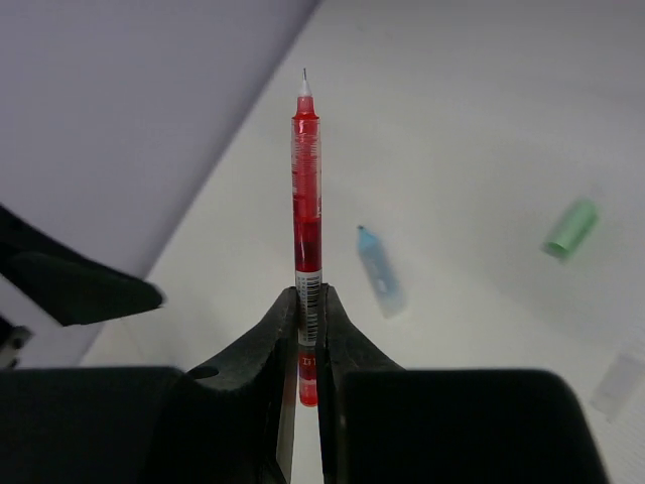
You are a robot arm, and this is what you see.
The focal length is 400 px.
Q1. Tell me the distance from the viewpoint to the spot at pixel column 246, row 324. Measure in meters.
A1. 0.472 m

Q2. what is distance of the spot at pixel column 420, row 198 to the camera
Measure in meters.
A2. 0.395 m

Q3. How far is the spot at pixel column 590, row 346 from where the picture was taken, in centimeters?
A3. 27.5 cm

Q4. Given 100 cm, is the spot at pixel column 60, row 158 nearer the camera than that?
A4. yes

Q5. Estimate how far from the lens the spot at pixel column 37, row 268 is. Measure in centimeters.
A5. 20.5 cm

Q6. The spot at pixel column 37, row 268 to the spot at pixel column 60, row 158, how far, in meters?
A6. 0.394 m

